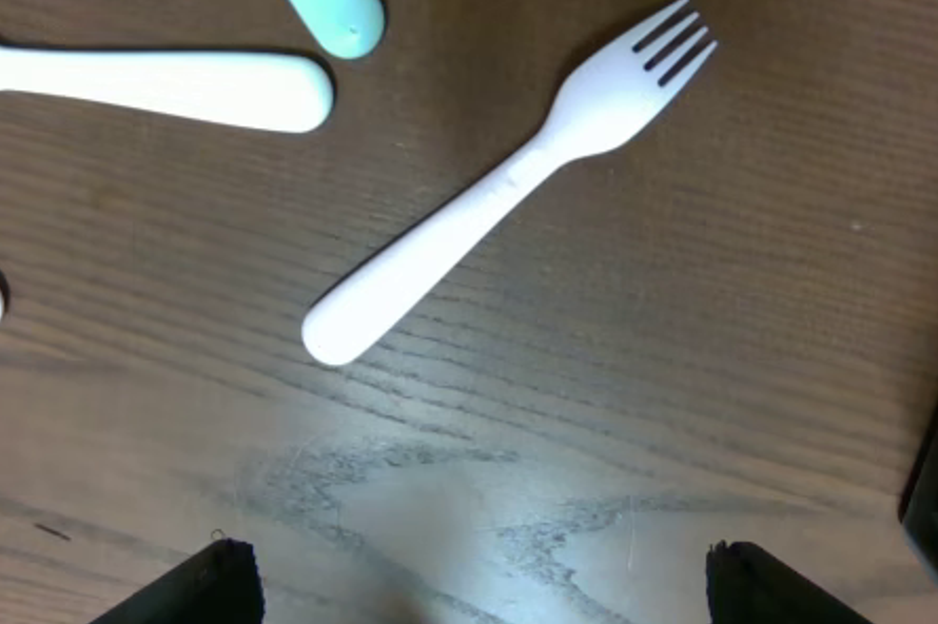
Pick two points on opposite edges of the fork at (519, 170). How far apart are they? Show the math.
Real size: about 16.0 cm
Edge pixels: (306, 346), (700, 23)
Apparent size = sqrt((700 - 306)^2 + (346 - 23)^2) = 509 px
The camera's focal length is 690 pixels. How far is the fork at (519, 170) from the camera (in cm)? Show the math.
Depth = focal length * real size / apparent size = 690 * 16.0 / 509 = 21.7 cm
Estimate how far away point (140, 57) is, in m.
0.208
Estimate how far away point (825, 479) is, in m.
0.240
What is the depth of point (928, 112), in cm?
20.7
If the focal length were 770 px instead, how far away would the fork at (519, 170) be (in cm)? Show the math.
Depth = focal length * real size / apparent size = 770 * 16.0 / 509 = 24.2 cm
